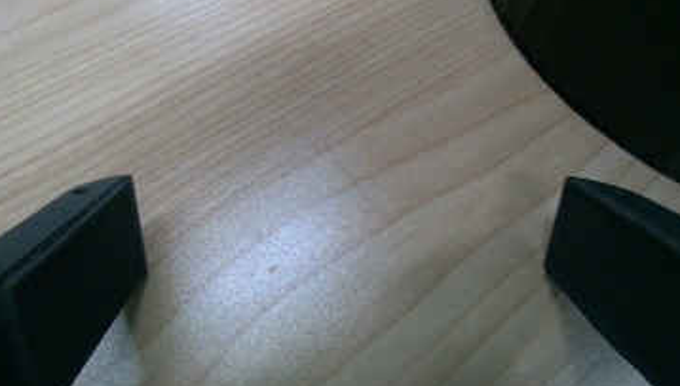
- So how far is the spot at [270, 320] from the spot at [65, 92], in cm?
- Roughly 8.5 centimeters in a straight line.
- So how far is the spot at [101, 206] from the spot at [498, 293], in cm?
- Roughly 8.5 centimeters in a straight line.
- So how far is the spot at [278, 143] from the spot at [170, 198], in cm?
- Roughly 3.1 centimeters in a straight line.
